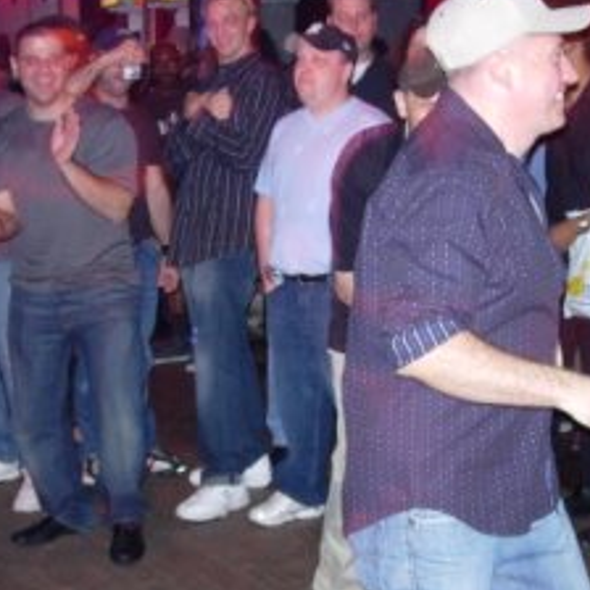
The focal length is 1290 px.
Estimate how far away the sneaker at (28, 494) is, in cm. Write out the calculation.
Opposite edges: (26, 473), (26, 514)
True size parallel to the image plane ≈ 15.1 cm
Size in pixels = 514 − 473 = 41 px
Distance = focal length × true size / size in pixels = 1290 × 15.1 / 41 = 475.1 cm
